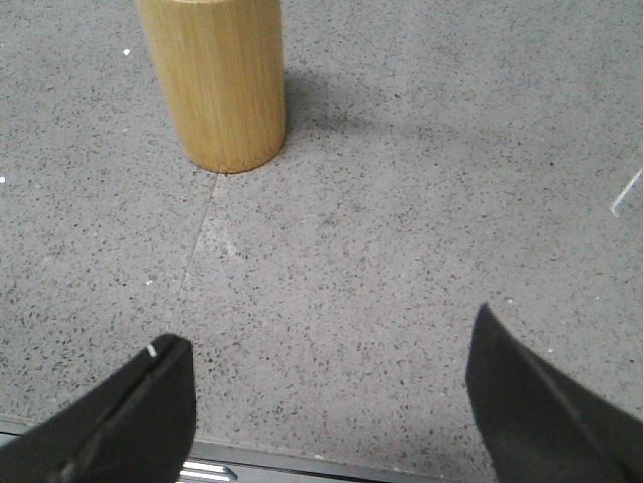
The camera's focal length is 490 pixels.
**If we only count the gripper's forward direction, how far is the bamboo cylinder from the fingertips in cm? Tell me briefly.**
18.7 cm forward.

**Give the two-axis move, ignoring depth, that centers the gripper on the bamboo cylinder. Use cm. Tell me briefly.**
I'd say 6.0 cm to the left and 6.8 cm up.

